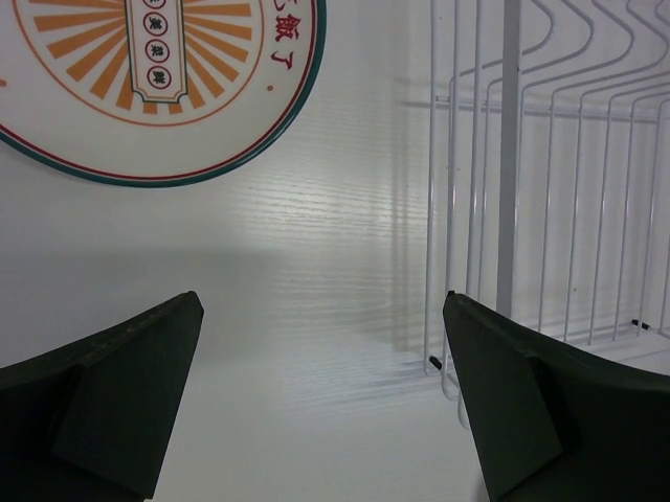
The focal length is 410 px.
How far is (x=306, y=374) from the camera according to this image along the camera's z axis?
28.7 centimetres

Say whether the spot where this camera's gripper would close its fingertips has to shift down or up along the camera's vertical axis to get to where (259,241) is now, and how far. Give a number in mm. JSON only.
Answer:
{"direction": "up", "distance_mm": 25}

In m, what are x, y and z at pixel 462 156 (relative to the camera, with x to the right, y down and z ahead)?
(0.093, -0.072, 0.310)

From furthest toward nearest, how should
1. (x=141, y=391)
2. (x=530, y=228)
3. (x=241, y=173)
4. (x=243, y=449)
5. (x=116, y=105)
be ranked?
(x=530, y=228)
(x=243, y=449)
(x=241, y=173)
(x=116, y=105)
(x=141, y=391)

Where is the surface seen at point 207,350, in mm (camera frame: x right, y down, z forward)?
(-84, 64, 261)

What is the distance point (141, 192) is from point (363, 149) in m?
0.143

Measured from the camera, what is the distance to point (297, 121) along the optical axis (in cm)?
26.4

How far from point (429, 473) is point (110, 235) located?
29.8 centimetres

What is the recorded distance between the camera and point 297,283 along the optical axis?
277 mm

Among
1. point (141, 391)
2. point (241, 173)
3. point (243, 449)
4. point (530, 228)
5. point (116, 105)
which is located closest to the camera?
point (141, 391)

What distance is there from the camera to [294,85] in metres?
0.241

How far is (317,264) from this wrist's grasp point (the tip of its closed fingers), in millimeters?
131

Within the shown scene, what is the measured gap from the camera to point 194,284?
0.832 ft

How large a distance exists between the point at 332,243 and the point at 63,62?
0.182 meters

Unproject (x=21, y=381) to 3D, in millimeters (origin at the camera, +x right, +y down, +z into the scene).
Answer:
(-56, 23, 72)

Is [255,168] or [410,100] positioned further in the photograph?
[410,100]

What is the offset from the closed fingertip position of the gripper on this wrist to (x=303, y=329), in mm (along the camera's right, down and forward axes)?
(-18, 35, 133)

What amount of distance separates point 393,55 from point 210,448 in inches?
11.48

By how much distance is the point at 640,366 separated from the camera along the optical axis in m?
0.411

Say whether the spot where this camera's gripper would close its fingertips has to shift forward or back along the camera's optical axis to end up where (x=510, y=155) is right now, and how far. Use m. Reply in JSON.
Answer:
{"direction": "forward", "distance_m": 0.040}

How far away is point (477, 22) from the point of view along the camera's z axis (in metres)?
0.297

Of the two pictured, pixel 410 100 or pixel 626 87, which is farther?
pixel 626 87

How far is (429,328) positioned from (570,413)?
0.250 meters

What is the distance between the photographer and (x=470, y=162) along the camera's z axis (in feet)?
1.028

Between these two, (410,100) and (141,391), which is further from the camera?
(410,100)

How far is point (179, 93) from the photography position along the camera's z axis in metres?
0.233

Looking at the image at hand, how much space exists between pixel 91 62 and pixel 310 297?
0.185 metres
